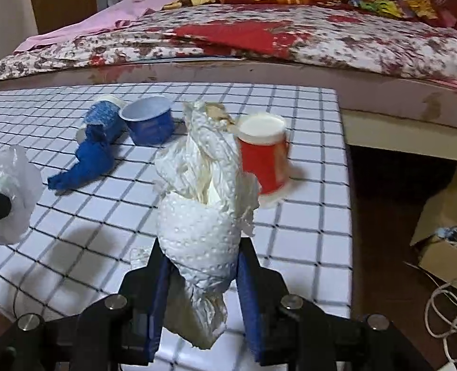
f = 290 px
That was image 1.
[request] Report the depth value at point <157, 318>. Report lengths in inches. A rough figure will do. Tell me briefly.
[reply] 3 in.
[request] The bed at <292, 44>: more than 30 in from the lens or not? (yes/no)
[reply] No.
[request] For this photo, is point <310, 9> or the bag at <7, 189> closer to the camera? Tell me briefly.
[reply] Going with the bag at <7, 189>.
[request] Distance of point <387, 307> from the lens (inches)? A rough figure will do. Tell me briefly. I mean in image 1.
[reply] Roughly 25 in.
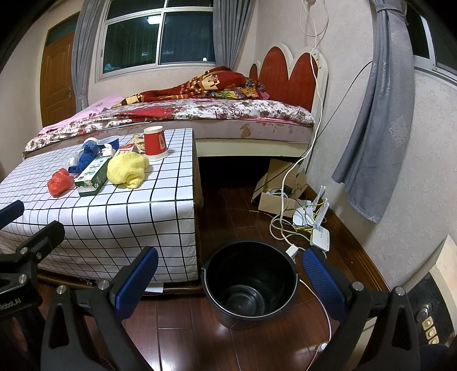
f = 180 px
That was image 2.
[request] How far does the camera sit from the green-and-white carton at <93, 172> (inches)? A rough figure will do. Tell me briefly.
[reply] Around 12 in.
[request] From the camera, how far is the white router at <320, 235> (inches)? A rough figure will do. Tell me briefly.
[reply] I'd estimate 31 in.
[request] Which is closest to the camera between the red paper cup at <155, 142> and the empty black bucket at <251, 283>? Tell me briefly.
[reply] That would be the red paper cup.
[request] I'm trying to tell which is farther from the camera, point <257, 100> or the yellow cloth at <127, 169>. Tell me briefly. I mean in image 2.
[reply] Farther: point <257, 100>
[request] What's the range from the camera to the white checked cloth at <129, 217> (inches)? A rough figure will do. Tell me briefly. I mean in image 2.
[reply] The white checked cloth at <129, 217> sits about 11 in away.
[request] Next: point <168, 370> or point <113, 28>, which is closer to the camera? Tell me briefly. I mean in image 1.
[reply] It looks like point <168, 370> is nearer.
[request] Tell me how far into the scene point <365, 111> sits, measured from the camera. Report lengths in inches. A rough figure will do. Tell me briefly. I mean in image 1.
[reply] Close to 24 in.
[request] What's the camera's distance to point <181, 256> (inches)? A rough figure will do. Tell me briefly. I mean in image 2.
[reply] Point <181, 256> sits about 15 in away.
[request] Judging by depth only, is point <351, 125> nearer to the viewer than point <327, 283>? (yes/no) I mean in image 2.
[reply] No.
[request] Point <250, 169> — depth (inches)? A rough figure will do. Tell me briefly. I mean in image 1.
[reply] Maybe 11 in.
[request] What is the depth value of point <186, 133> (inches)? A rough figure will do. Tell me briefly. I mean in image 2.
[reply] The depth is 26 in.
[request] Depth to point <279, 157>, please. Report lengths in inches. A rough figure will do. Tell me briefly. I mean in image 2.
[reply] 43 in.
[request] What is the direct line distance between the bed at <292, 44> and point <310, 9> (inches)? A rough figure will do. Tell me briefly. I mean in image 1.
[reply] roughly 23 in
